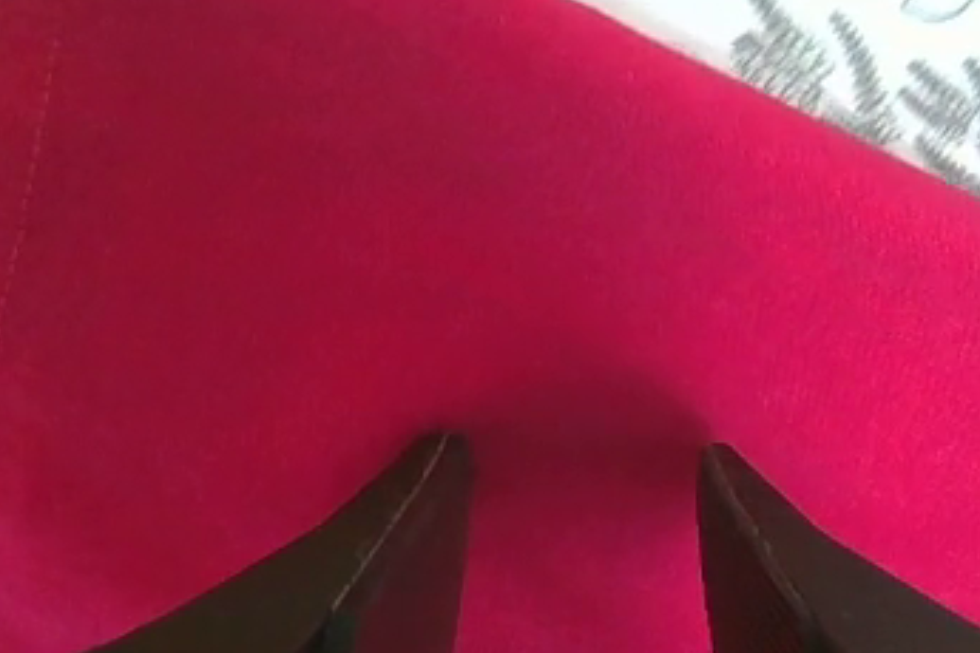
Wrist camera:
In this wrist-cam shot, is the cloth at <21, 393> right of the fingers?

nope

